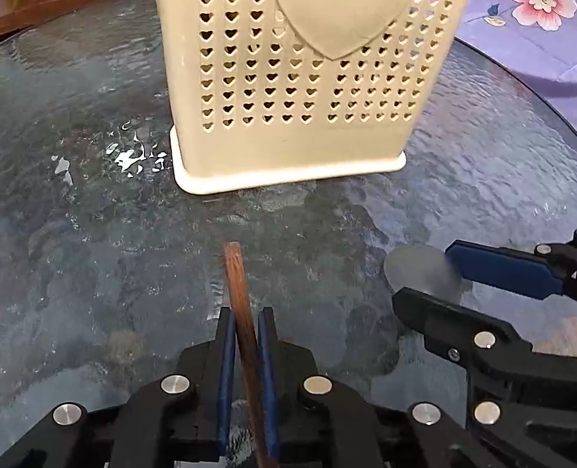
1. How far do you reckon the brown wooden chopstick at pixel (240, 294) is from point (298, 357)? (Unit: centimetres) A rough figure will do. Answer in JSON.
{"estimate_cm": 4}
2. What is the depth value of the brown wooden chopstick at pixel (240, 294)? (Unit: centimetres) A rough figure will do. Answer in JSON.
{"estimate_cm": 13}
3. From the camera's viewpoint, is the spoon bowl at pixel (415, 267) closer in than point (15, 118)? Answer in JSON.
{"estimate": true}
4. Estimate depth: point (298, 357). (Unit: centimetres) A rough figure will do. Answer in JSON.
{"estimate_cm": 10}
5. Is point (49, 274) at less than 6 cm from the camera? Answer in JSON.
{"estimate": false}
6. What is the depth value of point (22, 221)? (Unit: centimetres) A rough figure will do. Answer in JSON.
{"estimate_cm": 15}
